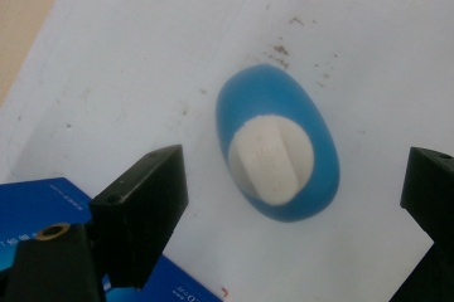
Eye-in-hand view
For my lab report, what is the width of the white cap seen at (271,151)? 32 millimeters
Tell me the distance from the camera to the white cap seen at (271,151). 96 millimeters
